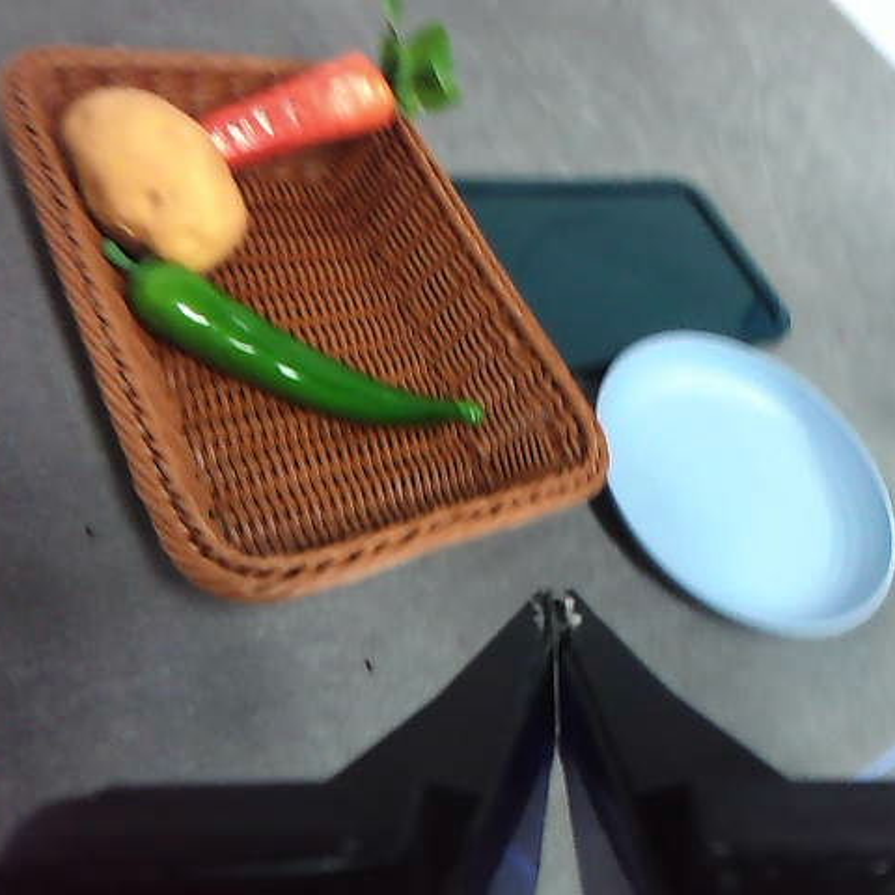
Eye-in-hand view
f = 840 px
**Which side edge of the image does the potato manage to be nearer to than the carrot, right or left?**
Left

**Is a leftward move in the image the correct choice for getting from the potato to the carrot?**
No

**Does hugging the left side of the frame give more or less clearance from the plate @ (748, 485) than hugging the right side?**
More

